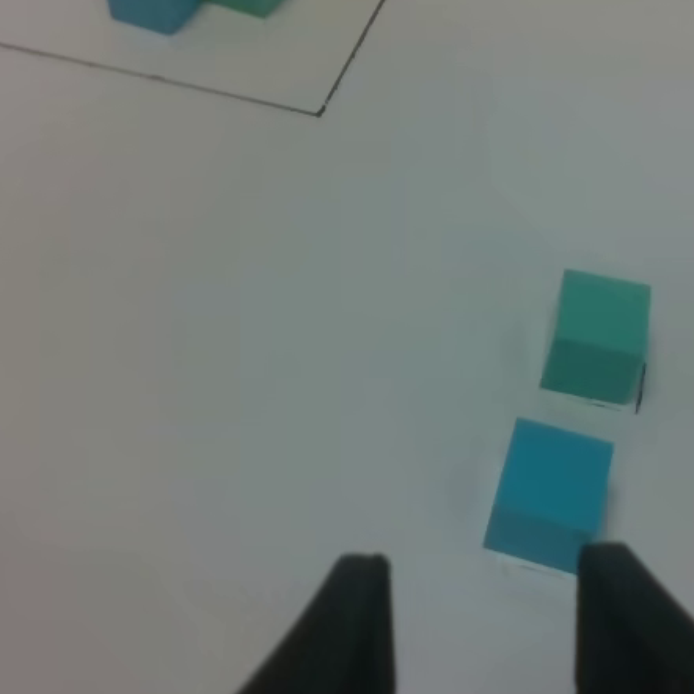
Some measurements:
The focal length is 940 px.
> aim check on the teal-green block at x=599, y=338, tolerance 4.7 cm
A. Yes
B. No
B.
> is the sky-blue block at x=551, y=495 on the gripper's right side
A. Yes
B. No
A.
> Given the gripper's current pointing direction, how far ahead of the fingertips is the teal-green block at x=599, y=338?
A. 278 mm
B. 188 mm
A.
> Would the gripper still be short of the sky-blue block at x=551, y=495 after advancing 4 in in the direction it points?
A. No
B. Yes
B.
